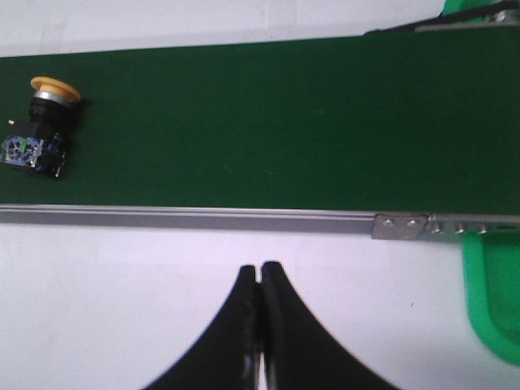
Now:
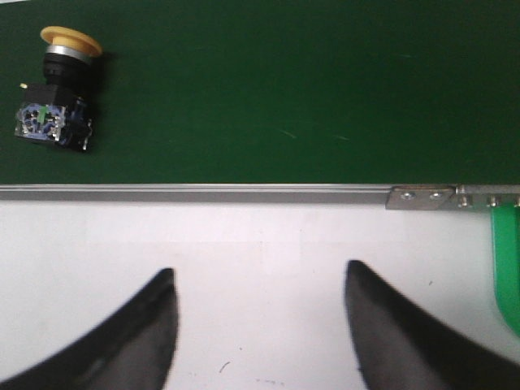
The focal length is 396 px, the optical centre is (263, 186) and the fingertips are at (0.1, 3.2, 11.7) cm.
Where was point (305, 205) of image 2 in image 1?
[299, 233]
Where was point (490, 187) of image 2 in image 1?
[457, 215]
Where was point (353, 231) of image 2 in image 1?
[343, 258]
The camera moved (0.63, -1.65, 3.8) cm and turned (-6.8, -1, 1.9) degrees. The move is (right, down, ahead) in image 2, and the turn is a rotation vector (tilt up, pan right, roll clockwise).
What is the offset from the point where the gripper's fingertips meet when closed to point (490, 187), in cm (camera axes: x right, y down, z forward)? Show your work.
Same point in image 1: (457, 215)
Lens distortion: small
Corrected for the turn = (457, 215) rotated by (6.8, 1, -1.9) degrees = (466, 161)
Disparity in y = 161 − 187 = -26 px
Pixels from centre = 161 − 186 = -25 px
Depth = (focal length × move down − pixels from centre × move ahead) / disparity = (396 × (-1.65) − (-25) × 3.8) / (-26) = (-653.4 − (-95)) / (-26) = -558.4 / (-26) = 21.5 cm
Right of the camera = (x − centre x) × depth / focal length = (490 − 263) × 21.5 / 396 = 12.3 cm
Down from the camera = (y − centre y) × depth / focal length = (187 − 186) × 21.5 / 396 = 0.1 cm
From the fingertips = (right, down, depth) − fingertips = (12.3, 0.1, 21.5) − (0.1, 3.2, 11.7) = (12.2, -3.1, 9.8) cm
If I closed now, would that point be between the fingertips? no
